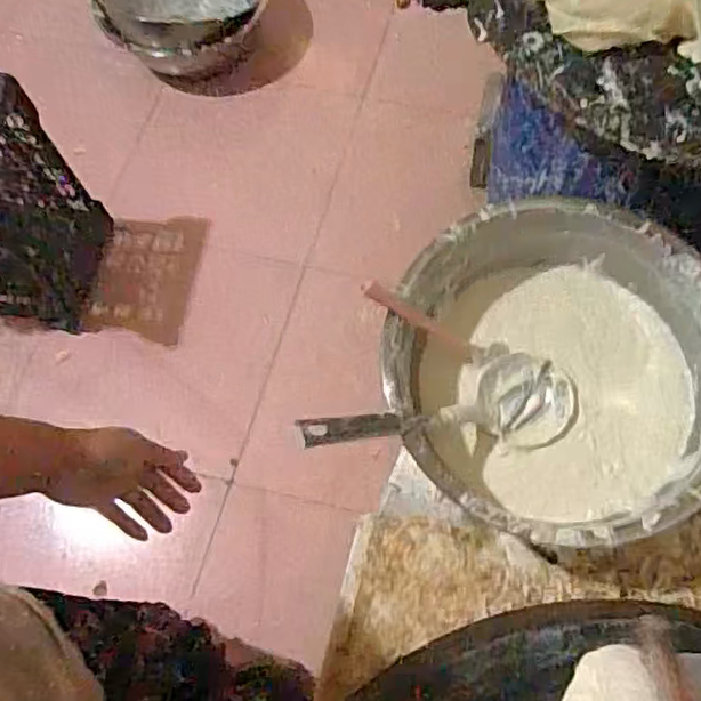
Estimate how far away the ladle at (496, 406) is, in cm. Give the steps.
Edges: (295, 422), (572, 424)
Real size ≈ 29.8 cm
Apparent size = √((572 − 295)² + (424 − 422)²) = 277 px
Focal length ≈ 710 px
Distance = focal length × real size / apparent size = 710 × 29.8 / 277 = 76.4 cm
